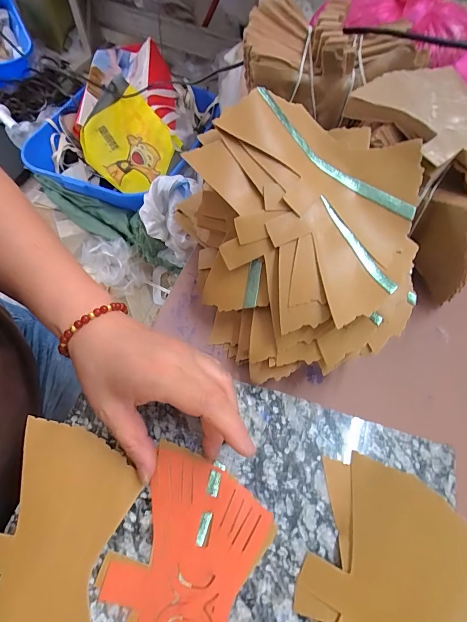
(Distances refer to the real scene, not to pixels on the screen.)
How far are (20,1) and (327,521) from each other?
211.3cm

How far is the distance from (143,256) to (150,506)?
96.4cm

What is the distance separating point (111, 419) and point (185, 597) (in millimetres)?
121

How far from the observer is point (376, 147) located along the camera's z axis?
0.279 m

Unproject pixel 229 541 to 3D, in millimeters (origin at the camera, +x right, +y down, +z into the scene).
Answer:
(-3, 155, 233)

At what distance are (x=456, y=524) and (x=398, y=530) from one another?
1.37 inches

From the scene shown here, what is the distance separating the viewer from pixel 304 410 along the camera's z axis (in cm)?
27.8

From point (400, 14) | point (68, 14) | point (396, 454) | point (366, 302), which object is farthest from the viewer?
point (68, 14)

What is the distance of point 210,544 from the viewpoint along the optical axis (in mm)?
233

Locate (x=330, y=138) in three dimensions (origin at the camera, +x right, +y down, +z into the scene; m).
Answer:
(0.084, -0.148, 0.297)

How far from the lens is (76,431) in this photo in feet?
0.857

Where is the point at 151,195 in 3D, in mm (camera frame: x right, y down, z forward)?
(-217, -308, 920)

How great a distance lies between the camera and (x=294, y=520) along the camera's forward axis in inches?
9.63

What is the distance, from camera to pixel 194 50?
4.488 ft

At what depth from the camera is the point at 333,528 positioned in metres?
0.244

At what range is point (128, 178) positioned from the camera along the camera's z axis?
112.0cm

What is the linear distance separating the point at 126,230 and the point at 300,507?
3.437 ft

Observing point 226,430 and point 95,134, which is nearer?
point 226,430

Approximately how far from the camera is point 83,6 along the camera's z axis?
4.415 ft

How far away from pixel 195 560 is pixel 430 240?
310 mm

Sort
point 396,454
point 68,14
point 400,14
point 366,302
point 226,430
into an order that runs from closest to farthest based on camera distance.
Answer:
point 226,430
point 366,302
point 396,454
point 400,14
point 68,14

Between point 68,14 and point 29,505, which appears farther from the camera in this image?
point 68,14

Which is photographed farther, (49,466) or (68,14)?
(68,14)
